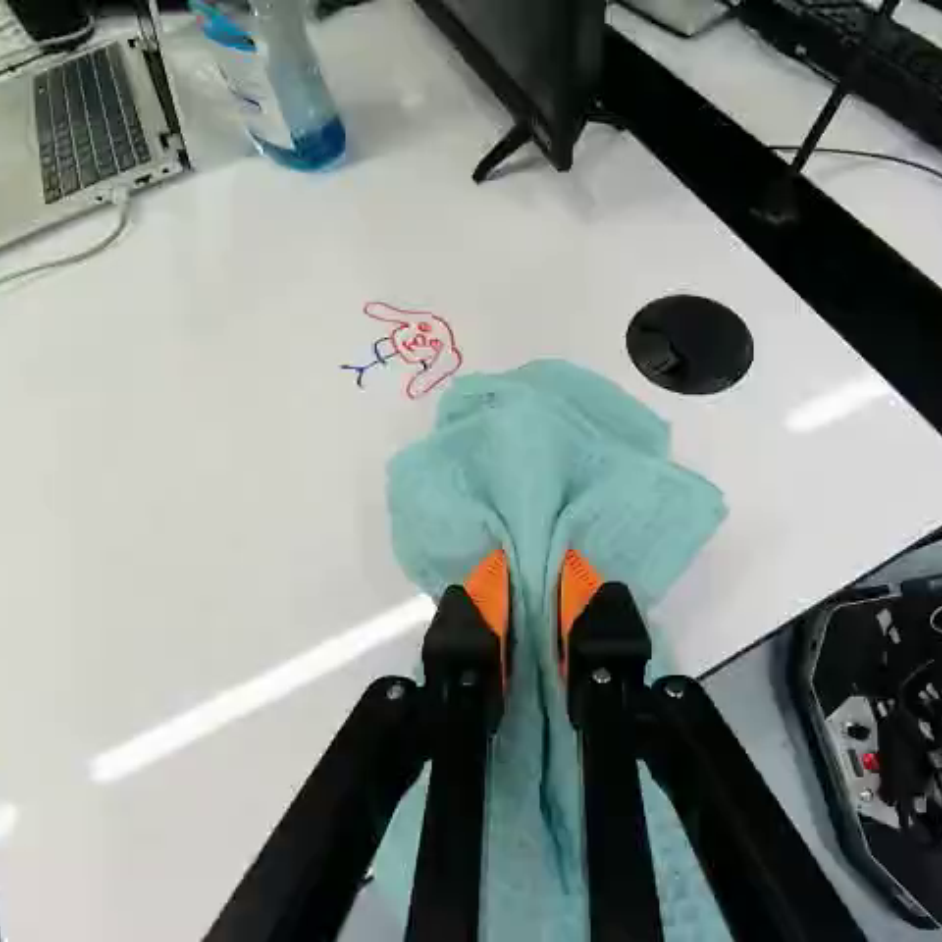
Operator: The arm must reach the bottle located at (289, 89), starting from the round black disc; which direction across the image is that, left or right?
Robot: left
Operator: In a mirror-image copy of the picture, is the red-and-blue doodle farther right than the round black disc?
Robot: yes
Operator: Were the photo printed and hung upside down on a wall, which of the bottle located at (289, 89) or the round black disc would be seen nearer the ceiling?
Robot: the round black disc
